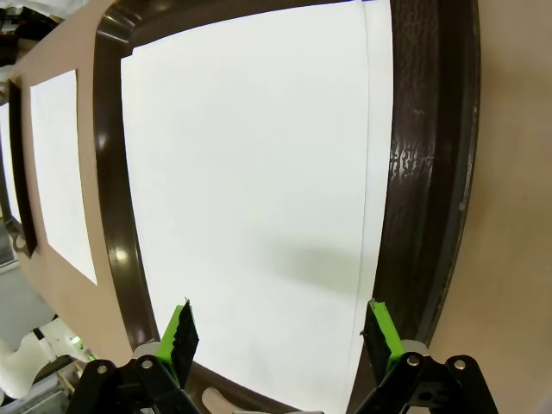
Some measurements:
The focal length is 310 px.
Please tell me the depth of pixel (378,264) as seen from the camera. Reply in plain English.
Pixel (378,264) sits about 6.7 inches away.
How much further away from here is pixel (310,266) than pixel (365,124)? Reply in plain English.
About 1.6 inches further away.
how much behind pixel (94,72) is pixel (42,254)
Reply in plain English.
I'd say 12.3 inches.
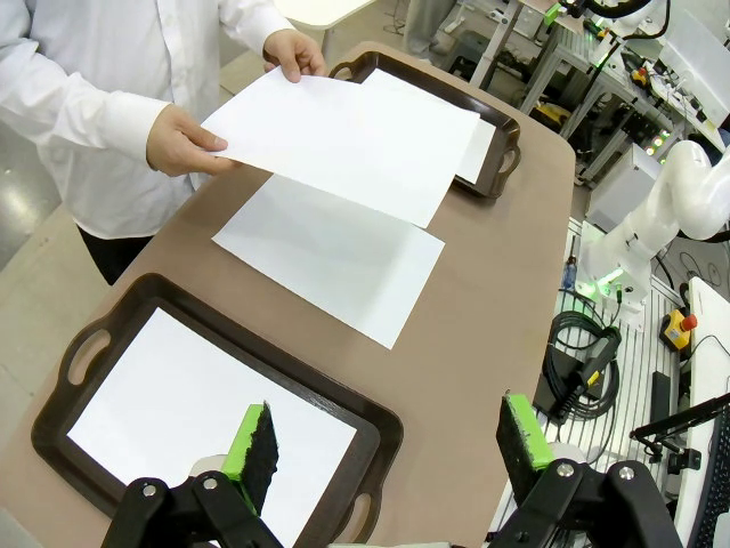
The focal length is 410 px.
Please tell me the depth of pixel (277,378) as seen from the camera. Reply in plain English.
Pixel (277,378) sits about 19.2 inches away.
How much further away from here is pixel (429,238) than pixel (391,435)? Reply in plain English.
About 7.1 inches further away.
how much behind pixel (59,167) is pixel (623,118)
Reply in plain English.
I'd say 54.2 inches.
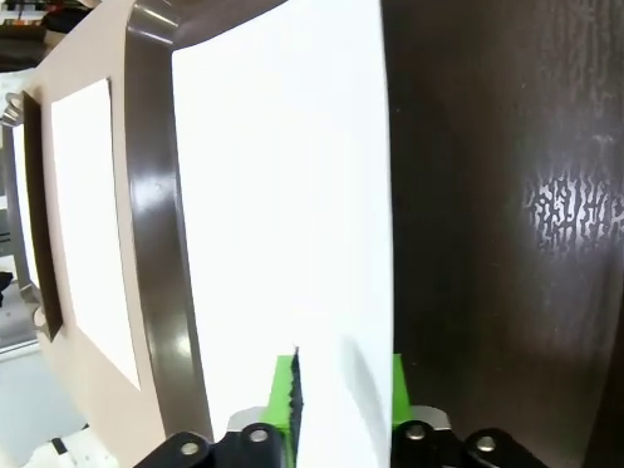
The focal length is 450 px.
Please tell me the depth of pixel (42,374) as seen from the camera. Reply in plain English.
Pixel (42,374) sits about 155.7 inches away.
How much further away from here is pixel (314,141) than pixel (482,80)? Reply in plain English.
About 1.6 inches further away.
how much behind pixel (590,30) is pixel (10,351)
Reply in plain English.
I'd say 143.4 inches.
